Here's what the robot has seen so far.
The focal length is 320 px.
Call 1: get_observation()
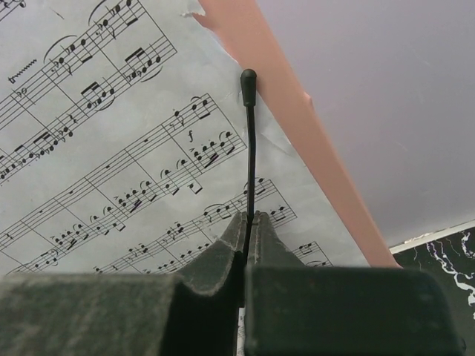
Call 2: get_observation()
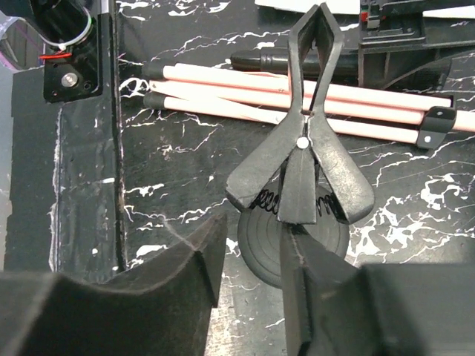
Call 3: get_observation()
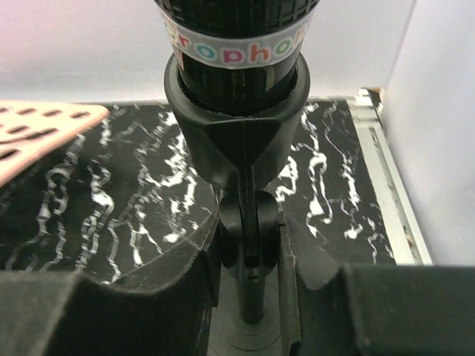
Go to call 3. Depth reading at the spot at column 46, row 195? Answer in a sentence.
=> The depth at the spot at column 46, row 195 is 39.4 centimeters.
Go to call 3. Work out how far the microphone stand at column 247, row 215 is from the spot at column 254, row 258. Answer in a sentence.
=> Going straight from the microphone stand at column 247, row 215 to the spot at column 254, row 258 covers 2.2 centimeters.
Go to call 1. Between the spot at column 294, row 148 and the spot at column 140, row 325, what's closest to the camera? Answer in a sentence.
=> Of the spot at column 294, row 148 and the spot at column 140, row 325, the shallower in depth is the spot at column 140, row 325.
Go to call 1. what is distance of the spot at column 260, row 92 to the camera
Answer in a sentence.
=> The spot at column 260, row 92 appears at a camera distance of 12.8 centimeters.
